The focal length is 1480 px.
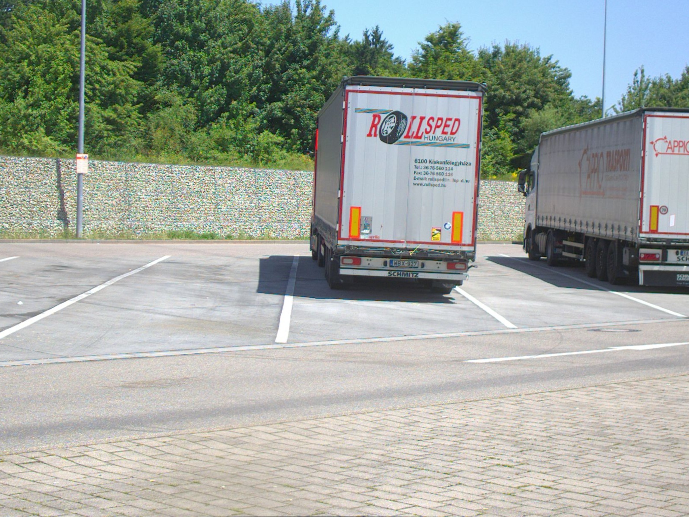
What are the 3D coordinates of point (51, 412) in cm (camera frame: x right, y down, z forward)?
(-228, 119, 1142)

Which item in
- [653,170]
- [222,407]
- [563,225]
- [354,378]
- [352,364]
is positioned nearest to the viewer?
[222,407]

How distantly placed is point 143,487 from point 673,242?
25767mm

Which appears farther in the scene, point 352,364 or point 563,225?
point 563,225

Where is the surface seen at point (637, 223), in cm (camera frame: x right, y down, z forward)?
(664, -79, 3352)

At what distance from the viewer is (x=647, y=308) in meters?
27.6

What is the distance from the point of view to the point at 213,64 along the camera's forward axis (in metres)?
57.0

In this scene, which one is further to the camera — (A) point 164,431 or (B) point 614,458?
(A) point 164,431

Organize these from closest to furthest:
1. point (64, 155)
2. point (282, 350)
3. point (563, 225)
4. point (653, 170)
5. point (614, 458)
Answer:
point (614, 458)
point (282, 350)
point (653, 170)
point (563, 225)
point (64, 155)

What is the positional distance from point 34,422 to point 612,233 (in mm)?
27001

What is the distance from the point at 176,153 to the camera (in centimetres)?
5328

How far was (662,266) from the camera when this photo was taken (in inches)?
1271

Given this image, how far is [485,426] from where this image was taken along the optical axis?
10.3m

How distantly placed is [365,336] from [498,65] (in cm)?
5524

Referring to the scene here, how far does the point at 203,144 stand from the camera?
55.5 m

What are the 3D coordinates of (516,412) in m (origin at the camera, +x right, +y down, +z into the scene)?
(1.28, 1.14, 11.02)

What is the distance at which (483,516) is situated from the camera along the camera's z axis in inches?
287

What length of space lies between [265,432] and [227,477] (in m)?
1.55

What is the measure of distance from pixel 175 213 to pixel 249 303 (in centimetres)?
2681

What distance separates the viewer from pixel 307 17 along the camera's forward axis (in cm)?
6129

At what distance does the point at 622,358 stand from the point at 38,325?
25.5ft

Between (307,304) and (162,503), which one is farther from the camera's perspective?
(307,304)

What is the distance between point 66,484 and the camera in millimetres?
7771
